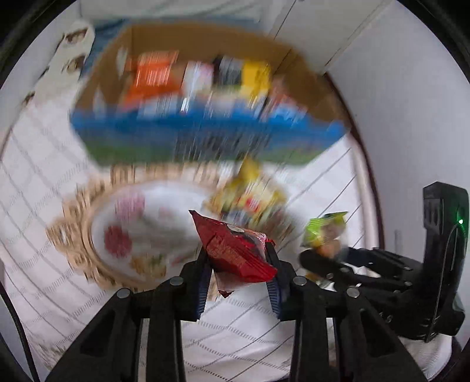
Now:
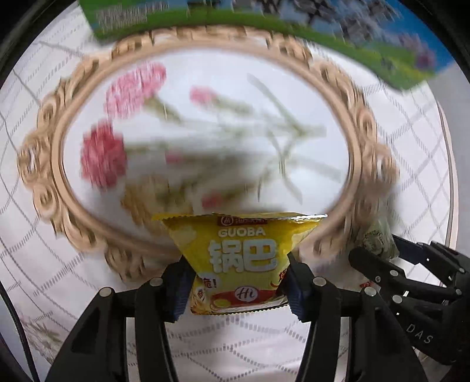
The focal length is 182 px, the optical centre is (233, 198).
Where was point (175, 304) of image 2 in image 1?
on the gripper
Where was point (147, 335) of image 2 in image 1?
on the gripper
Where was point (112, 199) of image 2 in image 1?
[125, 261]
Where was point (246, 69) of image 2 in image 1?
[182, 196]
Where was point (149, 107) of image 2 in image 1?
[139, 219]
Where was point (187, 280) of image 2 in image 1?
on the gripper
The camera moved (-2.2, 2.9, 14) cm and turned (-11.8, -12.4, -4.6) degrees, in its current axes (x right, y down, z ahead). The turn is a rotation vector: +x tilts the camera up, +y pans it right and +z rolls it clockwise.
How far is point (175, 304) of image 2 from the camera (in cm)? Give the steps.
Match in image 1: it moves with the camera, so can't triangulate
Estimated depth ≈ 6.7 cm
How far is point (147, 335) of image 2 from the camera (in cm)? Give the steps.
Match in image 1: it moves with the camera, so can't triangulate
Estimated depth ≈ 4.6 cm
